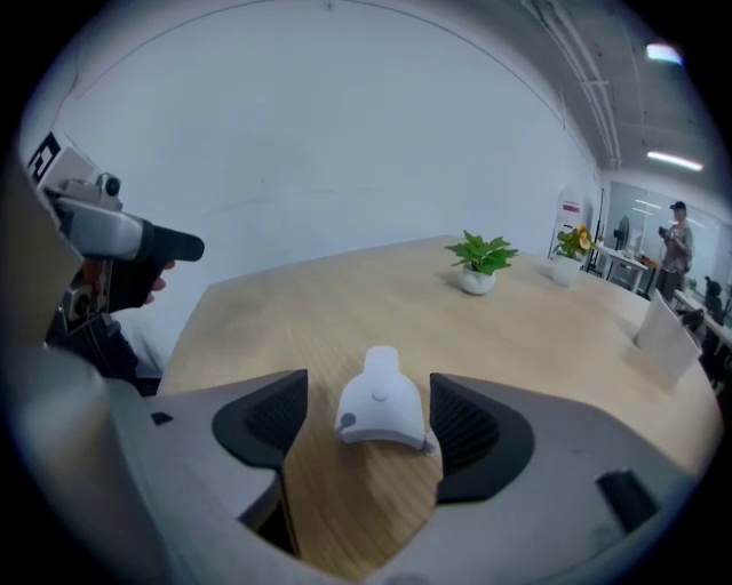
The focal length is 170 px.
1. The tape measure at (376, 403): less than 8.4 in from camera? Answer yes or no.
yes
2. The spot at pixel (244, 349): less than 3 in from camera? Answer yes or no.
no
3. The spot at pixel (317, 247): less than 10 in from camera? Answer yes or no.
no
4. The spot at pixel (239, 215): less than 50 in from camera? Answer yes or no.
yes
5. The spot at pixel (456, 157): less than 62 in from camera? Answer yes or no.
yes
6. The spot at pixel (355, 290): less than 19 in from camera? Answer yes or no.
yes
